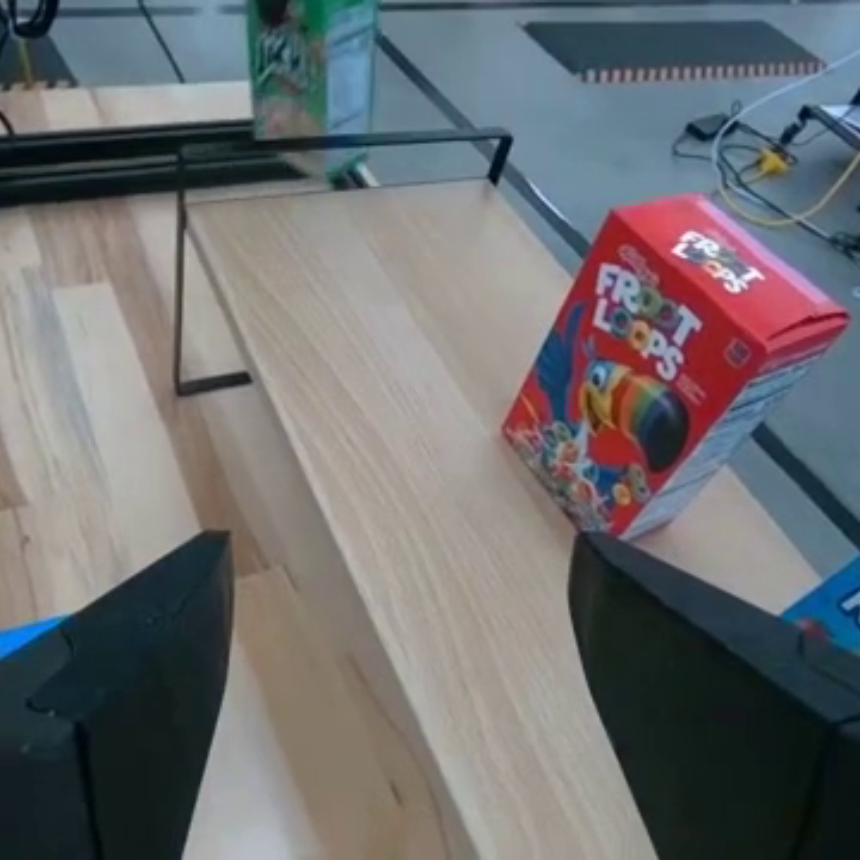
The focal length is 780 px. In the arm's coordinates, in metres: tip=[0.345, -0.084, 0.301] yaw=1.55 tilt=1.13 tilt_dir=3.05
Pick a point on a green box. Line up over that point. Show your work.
Green box: pixel (311, 37)
Going straight down, the gripper lands: below the image
Error right in the image ≈ -0.015 m
Error up in the image ≈ 0.418 m
Image right, in the arm's axes = (cos(yaw), sin(yaw)) = (cos(1.55), sin(1.55)) = (0.021, 1.000)
Image up, in the arm's axes = (-sin(yaw), cos(yaw)) = (-1.000, 0.021)
Move = error right × image right + error up × image up = -0.015 × (0.021, 1.000) + 0.418 × (-1.000, 0.021) = (-0.418, -0.006) m
Target = tip + move = (0.345, -0.084) + (-0.418, -0.006) = (-0.073, -0.090) m
Distance to move = √((-0.418)² + (-0.006)²) = 0.418 m
Lined up before moving (within 0.02 m)? 0.418 ≥ 0.02, so no
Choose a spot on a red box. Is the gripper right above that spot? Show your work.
Red box: pixel (693, 326)
Going straight down, the gripper lands: below the image
Error right in the image ≈ 0.110 m
Error up in the image ≈ 0.130 m
Image right, in the arm's axes = (cos(yaw), sin(yaw)) = (cos(1.55), sin(1.55)) = (0.021, 1.000)
Image up, in the arm's axes = (-sin(yaw), cos(yaw)) = (-1.000, 0.021)
Move = error right × image right + error up × image up = 0.110 × (0.021, 1.000) + 0.130 × (-1.000, 0.021) = (-0.128, 0.113) m
Target = tip + move = (0.345, -0.084) + (-0.128, 0.113) = (0.217, 0.029) m
Distance to move = √((-0.128)² + 0.113²) = 0.171 m
Lined up (within 0.02 m)? 0.171 ≥ 0.02, so no
